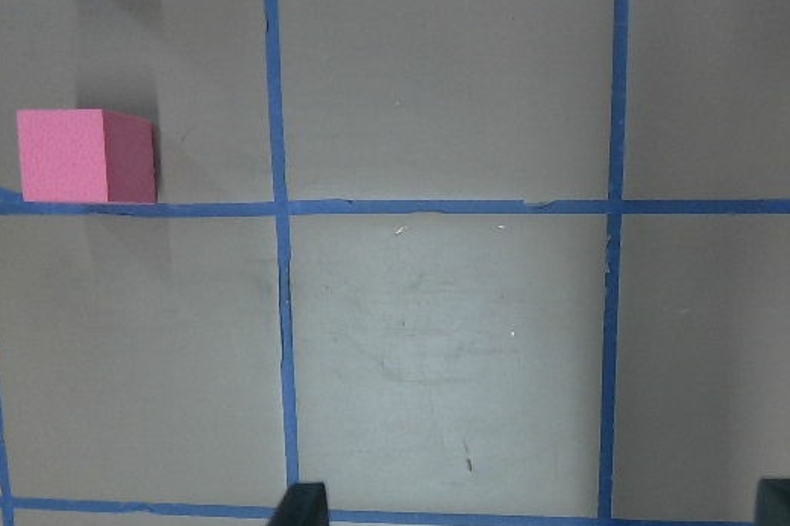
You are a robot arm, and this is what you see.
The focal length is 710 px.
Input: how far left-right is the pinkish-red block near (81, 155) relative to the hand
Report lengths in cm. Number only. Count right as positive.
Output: -28.6
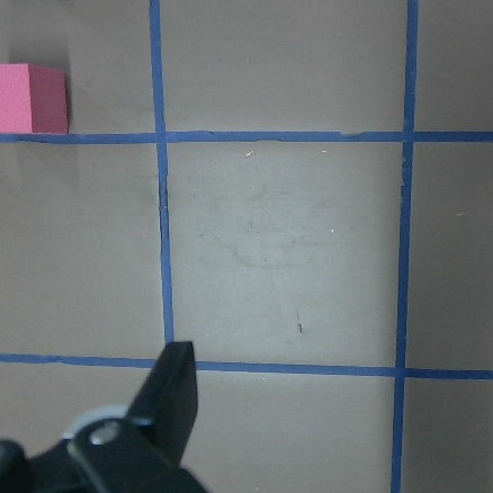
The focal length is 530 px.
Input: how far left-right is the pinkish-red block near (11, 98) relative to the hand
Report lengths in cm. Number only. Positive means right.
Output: -28.6
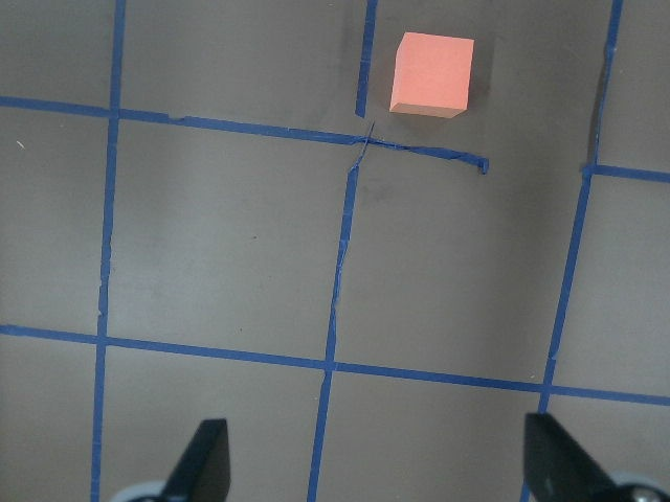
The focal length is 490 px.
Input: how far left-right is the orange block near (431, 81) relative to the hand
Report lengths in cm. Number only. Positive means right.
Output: 6.8
